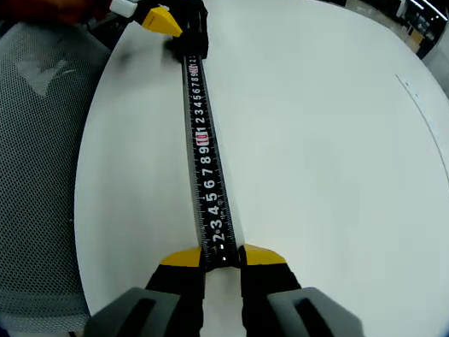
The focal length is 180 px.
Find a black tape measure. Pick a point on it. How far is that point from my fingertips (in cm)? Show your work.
Where the fingertips would meet: at (229, 244), depth ≈ 12.5 cm
Black tape measure: at (212, 211), depth ≈ 12.2 cm
Ahead = object depth − fingertip depth = 12.2 − 12.5 = -0.3 cm
Right of the fingertips ≈ -1.2 cm
Down from the fingertips ≈ -2.8 cm
Straight-line distance = √(ahead² + right² + down²) = √((-0.3)² + (-1.2)² + (-2.8)²) = 3.1 cm
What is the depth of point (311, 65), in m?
0.209
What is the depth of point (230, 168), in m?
0.152
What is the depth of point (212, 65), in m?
0.207
